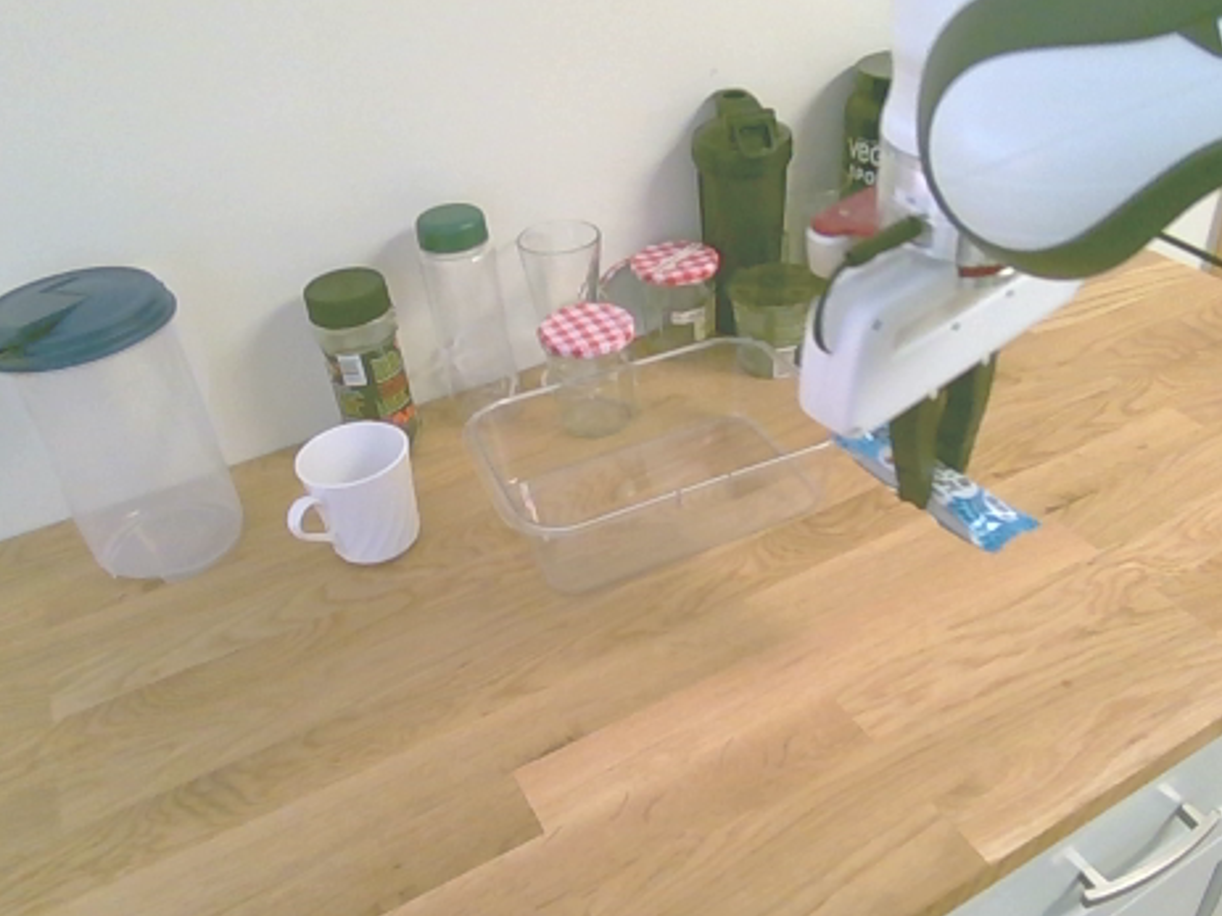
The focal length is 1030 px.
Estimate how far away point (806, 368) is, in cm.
49.9
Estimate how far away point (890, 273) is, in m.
0.477
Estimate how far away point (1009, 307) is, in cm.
54.1
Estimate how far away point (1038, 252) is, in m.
0.346
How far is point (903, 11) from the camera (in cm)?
43.4
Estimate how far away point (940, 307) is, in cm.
50.4
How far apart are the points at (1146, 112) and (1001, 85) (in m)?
0.044
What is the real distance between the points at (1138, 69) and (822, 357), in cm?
20.8
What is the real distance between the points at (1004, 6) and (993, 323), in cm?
23.3
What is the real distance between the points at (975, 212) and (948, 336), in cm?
17.0
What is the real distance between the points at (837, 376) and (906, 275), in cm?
5.5
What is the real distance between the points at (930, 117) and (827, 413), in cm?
17.4
